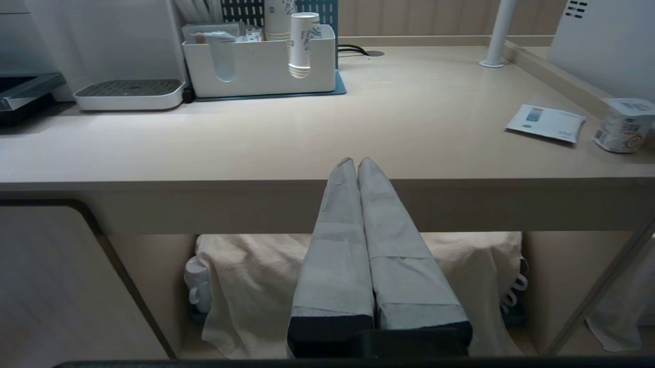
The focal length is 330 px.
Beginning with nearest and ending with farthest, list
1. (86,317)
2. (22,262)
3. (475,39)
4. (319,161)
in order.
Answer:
(319,161) < (22,262) < (86,317) < (475,39)

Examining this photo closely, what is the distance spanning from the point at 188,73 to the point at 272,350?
0.613 metres

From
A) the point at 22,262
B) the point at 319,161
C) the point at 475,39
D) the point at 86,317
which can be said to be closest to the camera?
the point at 319,161

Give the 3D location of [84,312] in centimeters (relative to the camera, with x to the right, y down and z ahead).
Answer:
(-43.0, 21.8, 58.8)

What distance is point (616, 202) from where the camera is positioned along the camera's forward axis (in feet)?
1.479

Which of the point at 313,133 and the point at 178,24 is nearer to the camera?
the point at 313,133

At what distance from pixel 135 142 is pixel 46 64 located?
0.272m

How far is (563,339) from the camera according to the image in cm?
67.2

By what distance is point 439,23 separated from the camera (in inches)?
37.25

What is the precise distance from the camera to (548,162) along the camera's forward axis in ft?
1.473

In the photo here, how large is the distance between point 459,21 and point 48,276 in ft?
3.625

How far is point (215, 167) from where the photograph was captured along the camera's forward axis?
17.69 inches

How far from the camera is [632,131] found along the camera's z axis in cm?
44.3

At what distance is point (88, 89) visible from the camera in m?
0.625

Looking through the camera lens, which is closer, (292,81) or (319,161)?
(319,161)

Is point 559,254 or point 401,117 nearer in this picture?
point 401,117

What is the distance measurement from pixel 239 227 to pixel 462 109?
17.14 inches

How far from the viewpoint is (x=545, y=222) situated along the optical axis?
1.554 ft

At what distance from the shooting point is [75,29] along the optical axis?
0.602m

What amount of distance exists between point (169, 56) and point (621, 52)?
2.677ft

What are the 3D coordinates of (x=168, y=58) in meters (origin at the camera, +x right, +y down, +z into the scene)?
(-0.304, -0.252, 0.638)

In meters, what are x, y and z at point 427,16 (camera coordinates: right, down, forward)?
(0.281, -0.487, 0.935)

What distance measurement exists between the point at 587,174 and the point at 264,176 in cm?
41.4
